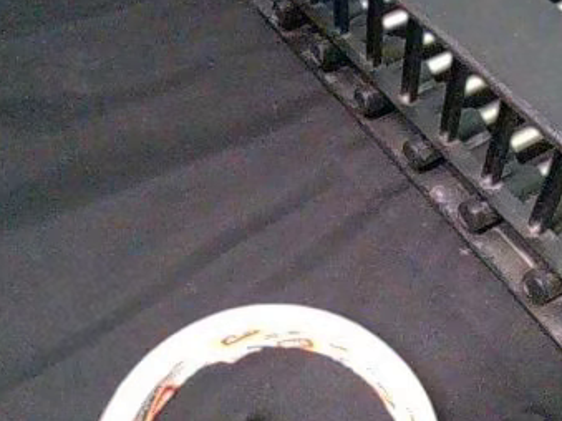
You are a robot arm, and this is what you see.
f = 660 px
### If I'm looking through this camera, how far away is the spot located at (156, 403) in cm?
Approximately 18.9 cm.

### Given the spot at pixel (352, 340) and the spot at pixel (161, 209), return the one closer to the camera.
The spot at pixel (352, 340).

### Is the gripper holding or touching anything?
No gripper fingers can be made out in the photo, so it isn't clear that anything is being held or touched.

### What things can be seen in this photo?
A white curved, ring-like object with reddish-orange markings, a dark wrinkled cloth, and a black slatted structure with a row of round knobs along its edge.

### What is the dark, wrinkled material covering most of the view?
Dark cloth

